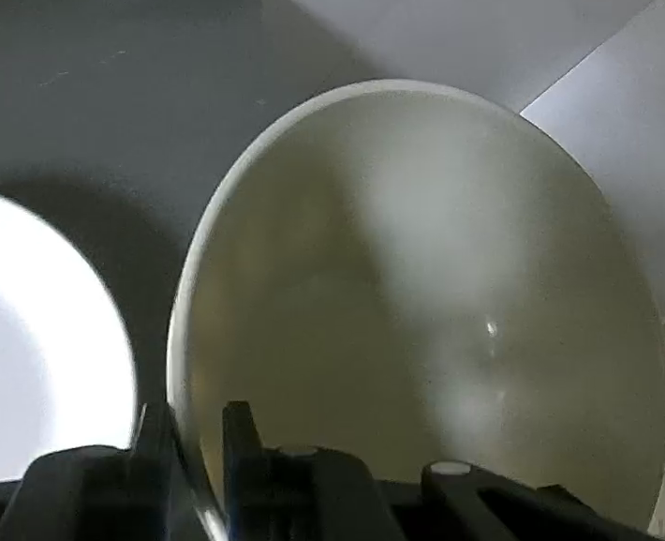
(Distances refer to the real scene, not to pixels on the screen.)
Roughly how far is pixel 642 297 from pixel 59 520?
0.172 metres

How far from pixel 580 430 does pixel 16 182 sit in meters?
0.272

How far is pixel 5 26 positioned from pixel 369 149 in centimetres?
26.9

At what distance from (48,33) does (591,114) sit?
71.5 cm

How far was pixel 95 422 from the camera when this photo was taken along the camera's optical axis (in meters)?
0.268

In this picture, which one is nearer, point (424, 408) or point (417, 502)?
point (417, 502)

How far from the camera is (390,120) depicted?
0.598 ft

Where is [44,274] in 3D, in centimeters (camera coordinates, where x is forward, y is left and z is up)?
(27.9, 12.1, -0.2)

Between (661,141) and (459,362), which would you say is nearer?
(459,362)

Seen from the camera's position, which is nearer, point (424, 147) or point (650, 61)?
point (424, 147)

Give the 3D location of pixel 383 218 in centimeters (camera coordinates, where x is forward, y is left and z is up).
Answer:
(20.3, -1.5, 1.5)

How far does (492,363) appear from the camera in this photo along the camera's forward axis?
0.216 metres

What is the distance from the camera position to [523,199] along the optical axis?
0.202 meters

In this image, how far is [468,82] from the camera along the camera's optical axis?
0.806m

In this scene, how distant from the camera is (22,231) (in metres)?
0.276

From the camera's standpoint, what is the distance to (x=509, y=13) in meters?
0.678

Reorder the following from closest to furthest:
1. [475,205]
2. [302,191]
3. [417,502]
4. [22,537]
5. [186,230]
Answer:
[22,537]
[417,502]
[302,191]
[475,205]
[186,230]

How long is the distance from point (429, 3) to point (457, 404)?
489 millimetres

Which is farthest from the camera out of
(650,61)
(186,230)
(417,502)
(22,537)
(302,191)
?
(650,61)

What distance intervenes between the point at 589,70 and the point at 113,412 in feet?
2.595

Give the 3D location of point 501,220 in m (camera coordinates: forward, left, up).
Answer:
(0.206, -0.051, 0.014)

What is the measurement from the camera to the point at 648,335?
0.627ft

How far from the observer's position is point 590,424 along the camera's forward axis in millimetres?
198
